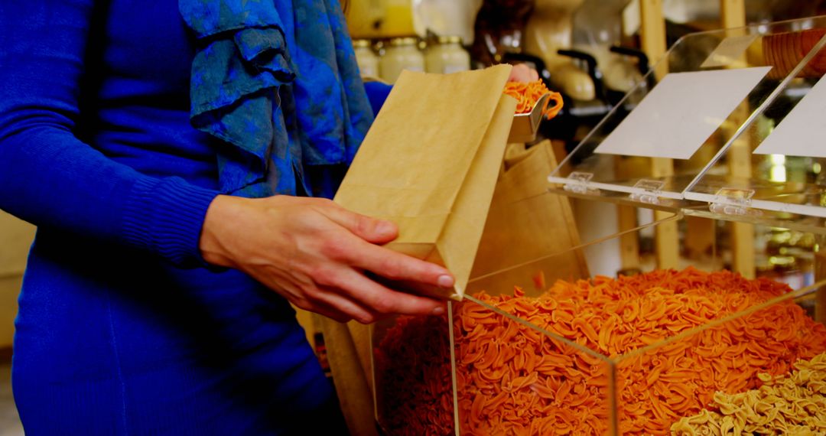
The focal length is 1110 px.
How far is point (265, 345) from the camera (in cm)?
106.9
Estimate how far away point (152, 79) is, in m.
0.982
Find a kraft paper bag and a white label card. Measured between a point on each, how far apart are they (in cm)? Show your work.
Kraft paper bag: pixel (434, 166), depth ~ 87.4 cm
White label card: pixel (681, 113), depth ~ 120.5 cm
Difference across the image ~ 28.4 cm
Depth difference = 120.5 - 87.4 = 33.1 cm
Straight-line distance = sqrt(difference across the image**2 + depth difference**2) = sqrt(28.4**2 + 33.1**2) = 43.6 cm
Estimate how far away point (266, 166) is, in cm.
103.0
